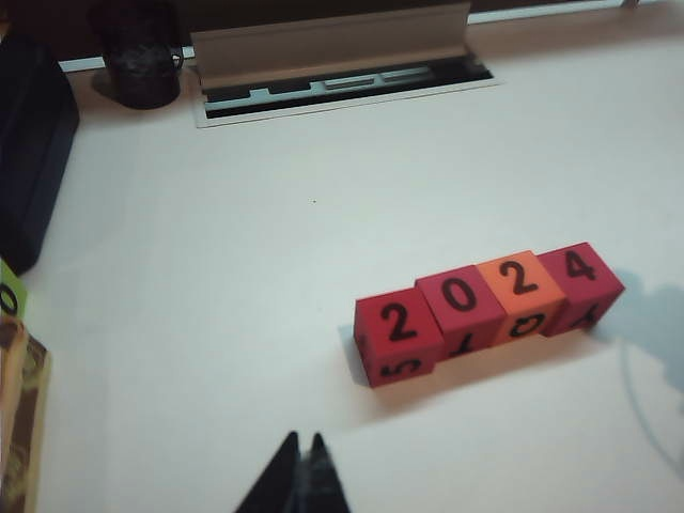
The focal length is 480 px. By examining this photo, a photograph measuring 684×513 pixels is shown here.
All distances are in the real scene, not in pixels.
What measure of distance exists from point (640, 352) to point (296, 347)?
28.0 cm

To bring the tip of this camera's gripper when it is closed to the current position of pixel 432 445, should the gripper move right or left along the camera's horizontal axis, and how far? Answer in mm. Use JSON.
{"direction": "right", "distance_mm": 67}

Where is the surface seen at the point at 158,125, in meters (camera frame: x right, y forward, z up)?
(-0.221, 0.561, 0.152)

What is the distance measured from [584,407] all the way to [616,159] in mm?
317

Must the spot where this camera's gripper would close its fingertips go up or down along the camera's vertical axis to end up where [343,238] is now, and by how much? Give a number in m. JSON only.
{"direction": "up", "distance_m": 0.056}

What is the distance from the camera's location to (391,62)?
2.192 feet

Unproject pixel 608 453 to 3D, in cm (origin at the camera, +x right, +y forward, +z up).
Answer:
(18.2, 34.5, -13.8)

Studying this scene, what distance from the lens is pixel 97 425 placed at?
1.125ft

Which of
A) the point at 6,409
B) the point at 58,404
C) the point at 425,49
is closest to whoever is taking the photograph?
the point at 6,409

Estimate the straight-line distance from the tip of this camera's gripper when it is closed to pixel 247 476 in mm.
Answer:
261

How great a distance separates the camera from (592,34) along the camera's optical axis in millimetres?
734

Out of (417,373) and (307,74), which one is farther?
(307,74)

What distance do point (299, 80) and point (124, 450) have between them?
1.566ft

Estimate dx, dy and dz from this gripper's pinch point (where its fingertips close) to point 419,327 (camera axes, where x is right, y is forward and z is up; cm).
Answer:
(5.8, 25.0, -1.2)

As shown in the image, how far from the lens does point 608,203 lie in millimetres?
507

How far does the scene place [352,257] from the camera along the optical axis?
449mm

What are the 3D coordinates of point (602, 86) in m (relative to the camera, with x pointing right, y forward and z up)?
(0.333, 0.647, 0.228)

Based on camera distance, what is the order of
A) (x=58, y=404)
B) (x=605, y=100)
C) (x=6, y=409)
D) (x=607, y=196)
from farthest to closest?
(x=605, y=100) > (x=607, y=196) > (x=58, y=404) > (x=6, y=409)

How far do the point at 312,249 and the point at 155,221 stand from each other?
15.5 centimetres

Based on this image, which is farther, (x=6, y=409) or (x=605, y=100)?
(x=605, y=100)

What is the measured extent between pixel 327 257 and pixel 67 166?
0.980ft

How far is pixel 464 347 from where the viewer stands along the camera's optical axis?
0.377 metres

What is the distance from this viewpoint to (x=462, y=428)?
1.156 feet

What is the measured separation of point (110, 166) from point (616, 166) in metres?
0.551

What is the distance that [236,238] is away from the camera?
0.458 metres

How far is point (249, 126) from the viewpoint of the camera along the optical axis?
567mm
